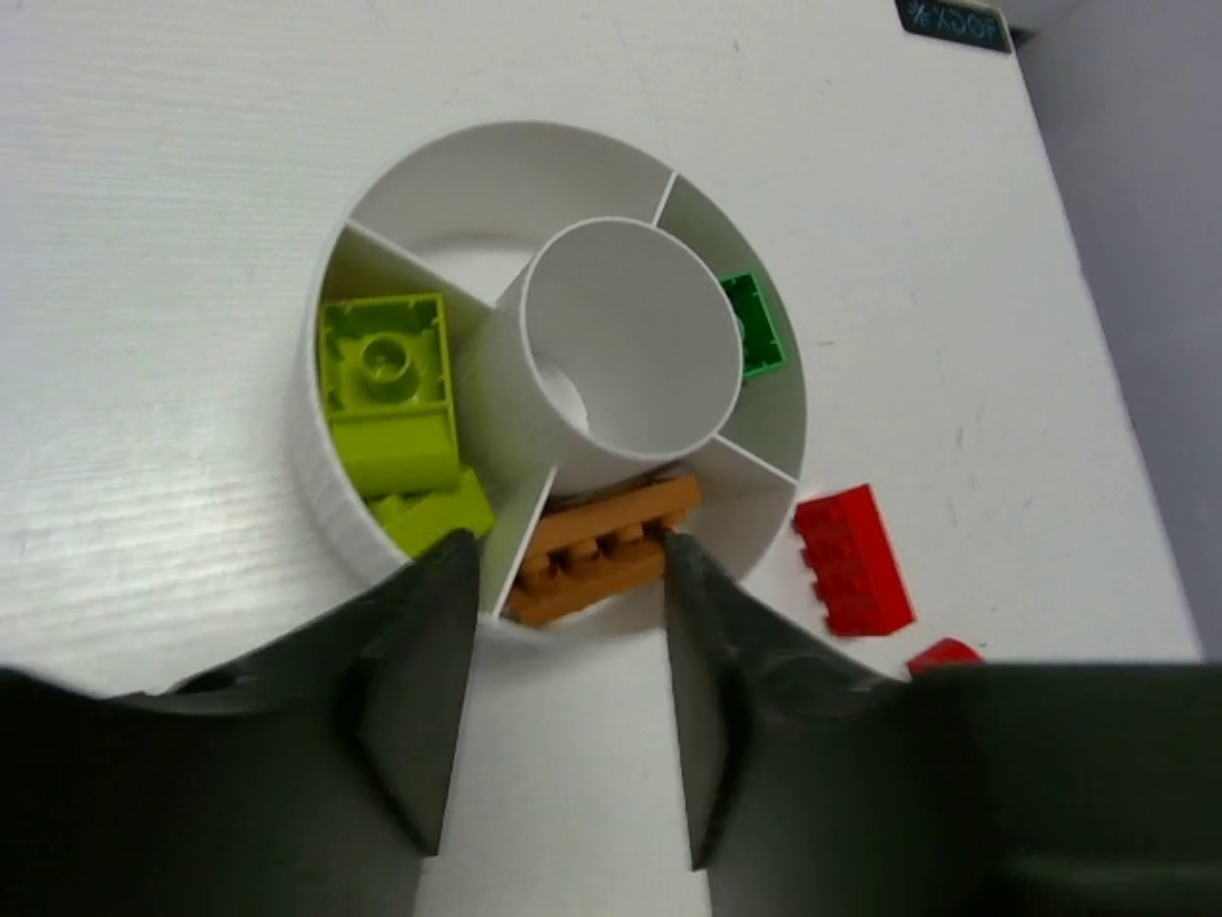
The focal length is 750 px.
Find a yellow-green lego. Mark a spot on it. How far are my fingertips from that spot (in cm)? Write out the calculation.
Where the fingertips would meet: at (569, 550), depth ≈ 14.9 cm
Yellow-green lego: at (384, 348), depth ≈ 19.4 cm
Ahead = object depth − fingertip depth = 19.4 − 14.9 = 4.5 cm
Right of the fingertips ≈ -5.0 cm
Down from the fingertips ≈ -4.7 cm
Distance = √(ahead² + right² + down²) = √(4.5² + (-5.0)² + (-4.7)²) = 8.2 cm
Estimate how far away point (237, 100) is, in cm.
27.2
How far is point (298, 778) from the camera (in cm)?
6.2
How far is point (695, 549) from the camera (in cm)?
13.2
